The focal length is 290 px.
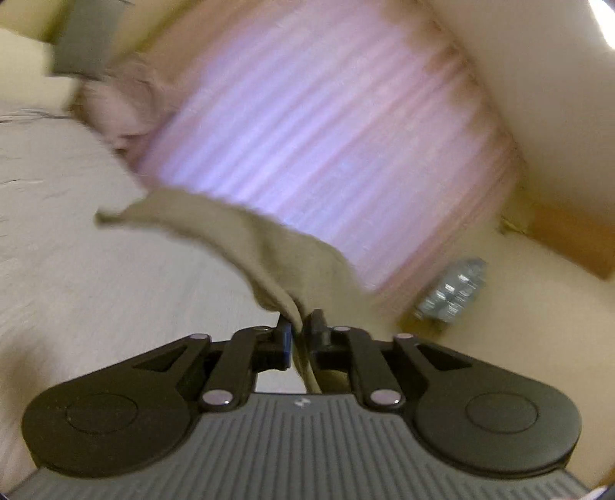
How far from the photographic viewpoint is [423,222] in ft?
6.33

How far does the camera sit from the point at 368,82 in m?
1.54

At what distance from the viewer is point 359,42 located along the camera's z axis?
1435 millimetres

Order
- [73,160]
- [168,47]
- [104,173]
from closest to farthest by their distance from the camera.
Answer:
1. [73,160]
2. [104,173]
3. [168,47]

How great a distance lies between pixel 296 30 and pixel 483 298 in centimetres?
235.8

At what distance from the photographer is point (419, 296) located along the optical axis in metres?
2.08

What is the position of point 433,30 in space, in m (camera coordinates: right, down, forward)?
(0.939, -1.556, 1.432)

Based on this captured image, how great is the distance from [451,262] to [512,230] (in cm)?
73.0

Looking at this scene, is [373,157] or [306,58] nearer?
[306,58]

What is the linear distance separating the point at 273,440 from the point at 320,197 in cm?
175.6

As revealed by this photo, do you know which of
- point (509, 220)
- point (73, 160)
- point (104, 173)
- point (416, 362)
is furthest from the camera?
point (509, 220)

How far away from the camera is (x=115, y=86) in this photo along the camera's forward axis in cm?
95.6

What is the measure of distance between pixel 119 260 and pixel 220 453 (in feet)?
2.32

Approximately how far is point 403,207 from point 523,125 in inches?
47.96

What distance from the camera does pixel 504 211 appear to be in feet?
6.72

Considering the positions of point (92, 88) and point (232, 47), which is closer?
point (92, 88)

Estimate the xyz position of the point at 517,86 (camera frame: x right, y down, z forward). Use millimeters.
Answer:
(1451, -1088, 1275)

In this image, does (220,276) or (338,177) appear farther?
(338,177)

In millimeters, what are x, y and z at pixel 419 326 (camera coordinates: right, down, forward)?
(981, 668, 2177)

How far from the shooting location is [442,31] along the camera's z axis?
56.60 inches

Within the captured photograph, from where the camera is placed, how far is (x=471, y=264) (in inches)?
76.70

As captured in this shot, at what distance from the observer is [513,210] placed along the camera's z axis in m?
2.02

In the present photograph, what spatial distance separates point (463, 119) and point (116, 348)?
7.552ft
